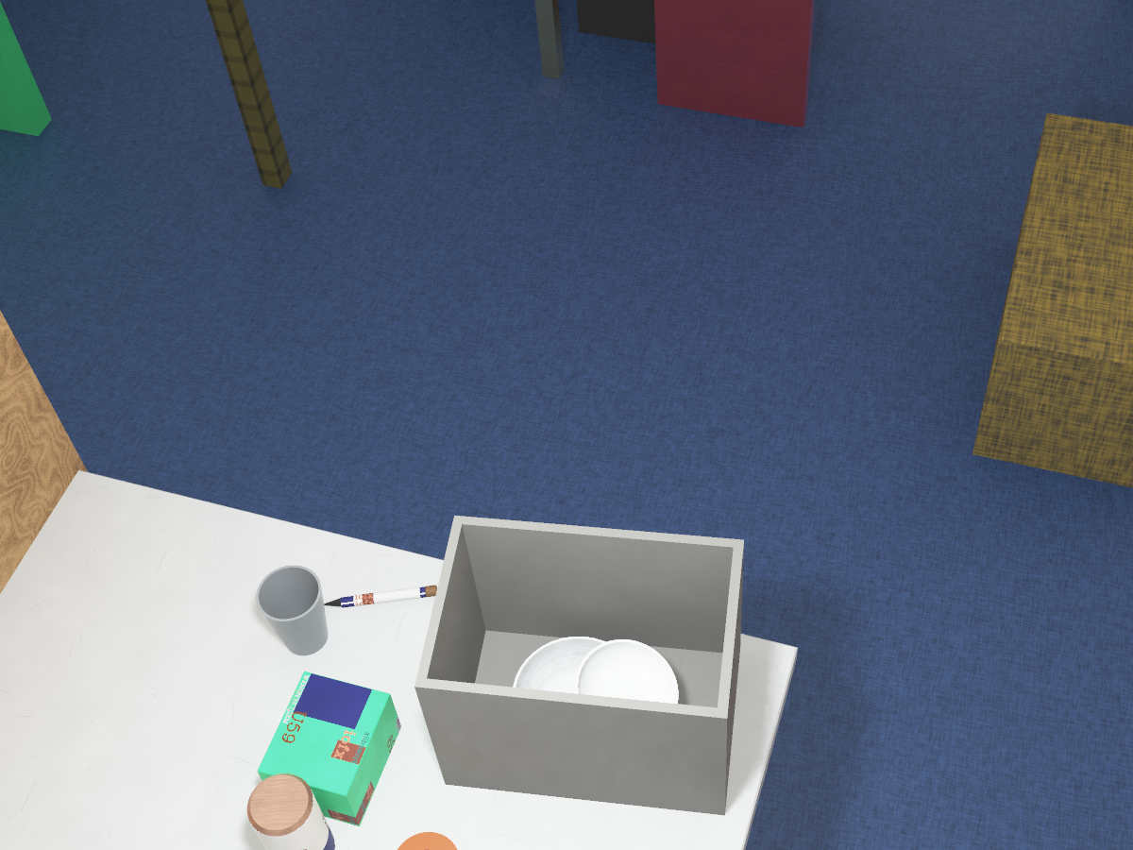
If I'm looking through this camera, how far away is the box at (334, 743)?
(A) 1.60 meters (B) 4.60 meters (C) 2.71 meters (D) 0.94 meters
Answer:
A
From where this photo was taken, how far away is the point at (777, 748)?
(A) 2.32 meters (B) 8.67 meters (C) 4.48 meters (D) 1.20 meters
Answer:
A
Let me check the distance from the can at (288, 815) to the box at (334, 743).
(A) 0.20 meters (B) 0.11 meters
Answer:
B
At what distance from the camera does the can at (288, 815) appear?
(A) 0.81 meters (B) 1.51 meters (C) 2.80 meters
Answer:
B
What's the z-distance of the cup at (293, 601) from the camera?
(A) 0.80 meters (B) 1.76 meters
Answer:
B
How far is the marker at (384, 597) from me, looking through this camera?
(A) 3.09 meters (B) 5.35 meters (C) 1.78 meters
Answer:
C
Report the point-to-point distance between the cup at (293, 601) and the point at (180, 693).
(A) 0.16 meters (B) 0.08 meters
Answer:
A
